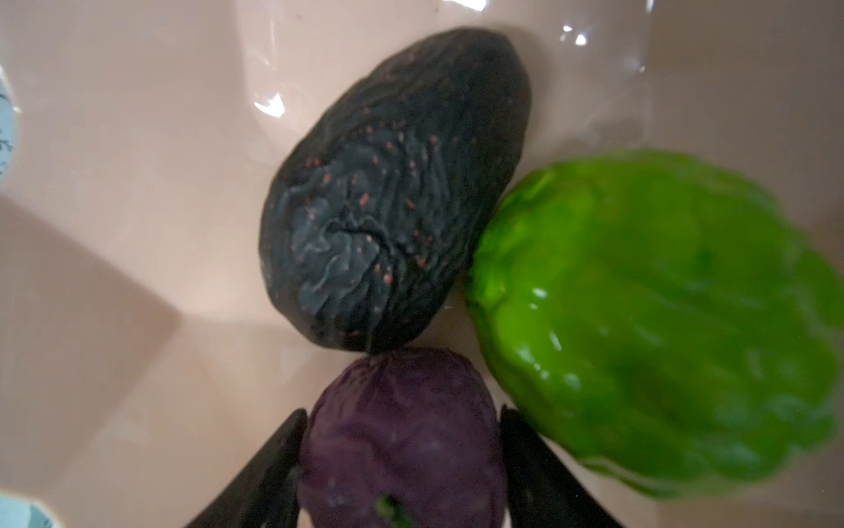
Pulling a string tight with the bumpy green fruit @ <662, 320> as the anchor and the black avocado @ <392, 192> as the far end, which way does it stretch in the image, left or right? left
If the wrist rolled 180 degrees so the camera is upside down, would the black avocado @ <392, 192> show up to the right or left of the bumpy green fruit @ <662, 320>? right
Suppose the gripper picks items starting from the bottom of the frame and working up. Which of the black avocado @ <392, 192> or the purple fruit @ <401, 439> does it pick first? the purple fruit
